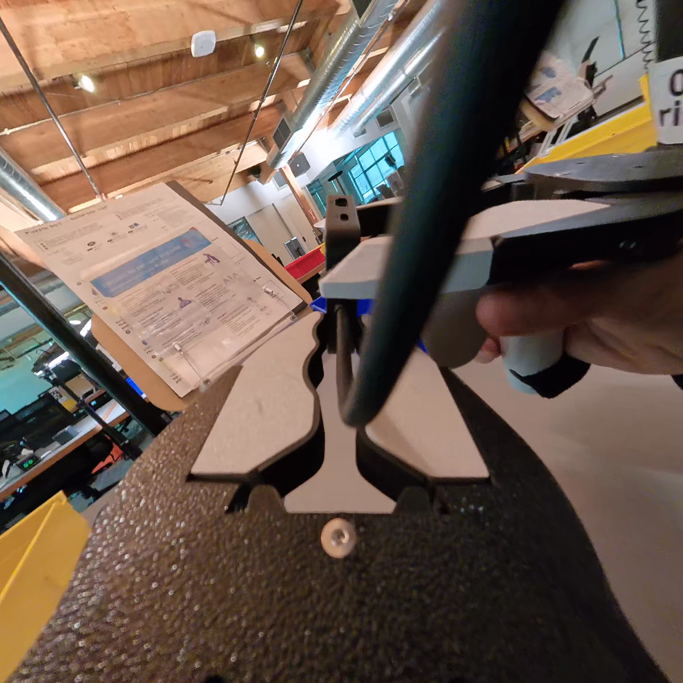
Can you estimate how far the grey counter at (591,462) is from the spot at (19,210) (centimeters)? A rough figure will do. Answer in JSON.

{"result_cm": 532}

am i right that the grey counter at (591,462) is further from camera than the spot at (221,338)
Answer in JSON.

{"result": false}

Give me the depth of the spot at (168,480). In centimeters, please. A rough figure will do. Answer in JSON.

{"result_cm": 6}

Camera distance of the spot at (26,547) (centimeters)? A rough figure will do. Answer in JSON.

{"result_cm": 35}

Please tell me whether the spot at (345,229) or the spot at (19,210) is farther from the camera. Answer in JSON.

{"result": "spot at (19,210)"}

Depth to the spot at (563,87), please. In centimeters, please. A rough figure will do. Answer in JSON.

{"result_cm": 93}

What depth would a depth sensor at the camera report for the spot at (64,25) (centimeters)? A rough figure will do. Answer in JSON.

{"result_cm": 230}

